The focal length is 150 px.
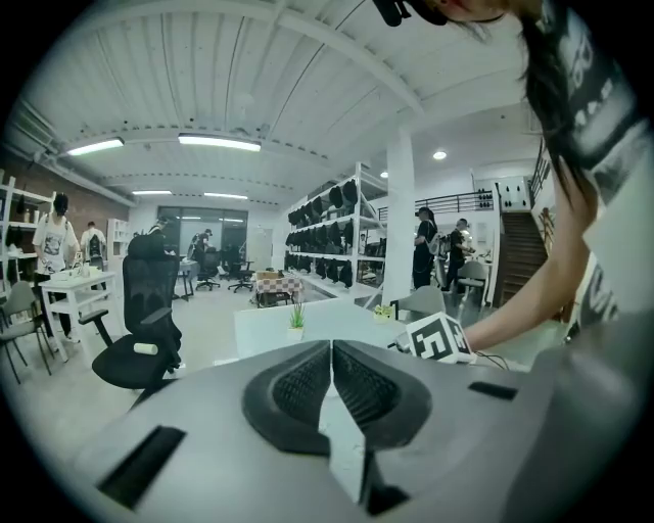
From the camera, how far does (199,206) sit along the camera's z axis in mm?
3885

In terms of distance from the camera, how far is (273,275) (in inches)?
83.28

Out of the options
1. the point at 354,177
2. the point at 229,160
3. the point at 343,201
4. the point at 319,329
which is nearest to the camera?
the point at 319,329

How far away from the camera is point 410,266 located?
1635mm

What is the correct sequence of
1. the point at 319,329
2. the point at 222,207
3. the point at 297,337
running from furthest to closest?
the point at 222,207 → the point at 319,329 → the point at 297,337

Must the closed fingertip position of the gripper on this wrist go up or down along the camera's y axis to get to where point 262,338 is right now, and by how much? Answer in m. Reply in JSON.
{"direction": "down", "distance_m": 0.210}

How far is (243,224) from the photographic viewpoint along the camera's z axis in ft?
15.198

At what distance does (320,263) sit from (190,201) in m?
4.985

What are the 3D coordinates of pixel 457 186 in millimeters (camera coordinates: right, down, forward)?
(5587, -3300, 5152)

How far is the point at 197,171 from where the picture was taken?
2.688 metres

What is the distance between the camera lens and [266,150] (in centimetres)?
213.7

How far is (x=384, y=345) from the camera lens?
46.7 cm

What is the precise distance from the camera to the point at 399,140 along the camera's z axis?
1483 millimetres

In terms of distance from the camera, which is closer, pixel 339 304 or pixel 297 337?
pixel 297 337

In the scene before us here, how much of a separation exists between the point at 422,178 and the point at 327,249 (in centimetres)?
717.8

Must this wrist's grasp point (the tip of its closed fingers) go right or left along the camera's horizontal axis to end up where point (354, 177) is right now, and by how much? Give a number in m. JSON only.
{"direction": "right", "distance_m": 0.258}

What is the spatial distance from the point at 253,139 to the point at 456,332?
3155 millimetres

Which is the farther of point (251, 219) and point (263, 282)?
point (251, 219)

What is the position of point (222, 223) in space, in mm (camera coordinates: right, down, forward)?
(-3397, -1250, 4293)

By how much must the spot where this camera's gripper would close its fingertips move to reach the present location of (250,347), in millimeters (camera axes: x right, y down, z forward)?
(-250, 214, 306)

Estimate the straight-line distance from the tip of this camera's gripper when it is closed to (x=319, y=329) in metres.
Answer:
0.516

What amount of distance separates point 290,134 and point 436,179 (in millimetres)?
6943

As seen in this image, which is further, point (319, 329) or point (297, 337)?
point (319, 329)

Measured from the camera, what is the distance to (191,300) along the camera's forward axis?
245.6cm

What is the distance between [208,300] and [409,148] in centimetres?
421.1

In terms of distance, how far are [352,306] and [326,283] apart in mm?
1173

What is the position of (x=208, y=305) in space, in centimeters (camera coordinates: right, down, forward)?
(-221.9, 81.5, 239.2)
